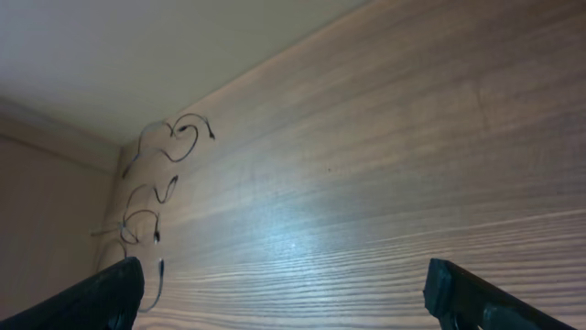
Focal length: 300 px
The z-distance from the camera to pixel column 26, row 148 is 87.7 cm.
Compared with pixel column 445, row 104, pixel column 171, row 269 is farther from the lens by 23.8 cm.
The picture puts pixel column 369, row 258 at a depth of 45.2 cm.
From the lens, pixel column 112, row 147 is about 109.2 cm away.
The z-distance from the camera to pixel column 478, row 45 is 46.8 cm.
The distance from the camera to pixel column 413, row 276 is 40.9 cm.
